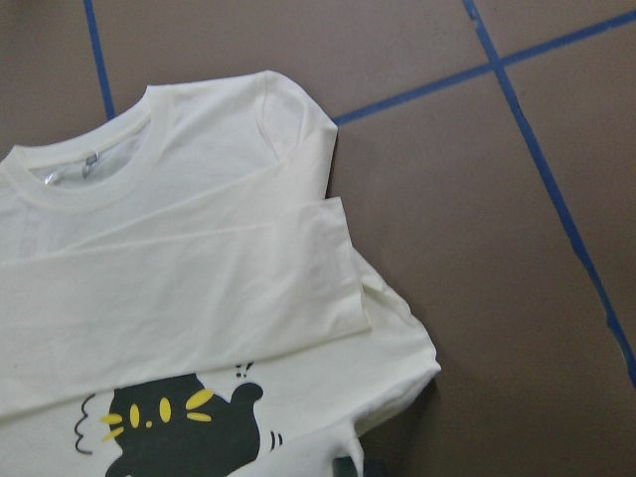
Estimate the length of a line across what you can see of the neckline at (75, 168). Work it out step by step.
Real size ≈ 17.6 cm
Edge pixels: (18, 194), (165, 128)
Size in pixels = √((165 - 18)² + (194 - 128)²) = 161 px
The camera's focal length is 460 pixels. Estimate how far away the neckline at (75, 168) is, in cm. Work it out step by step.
Distance = focal length · real size / size in pixels = 460 · 17.6 / 161 = 50.3 cm
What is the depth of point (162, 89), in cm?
49.9
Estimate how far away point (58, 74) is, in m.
0.53
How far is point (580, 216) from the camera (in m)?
0.41
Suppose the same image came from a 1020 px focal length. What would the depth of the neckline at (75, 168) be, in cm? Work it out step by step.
Distance = focal length · real size / size in pixels = 1020 · 17.6 / 161 = 111.5 cm
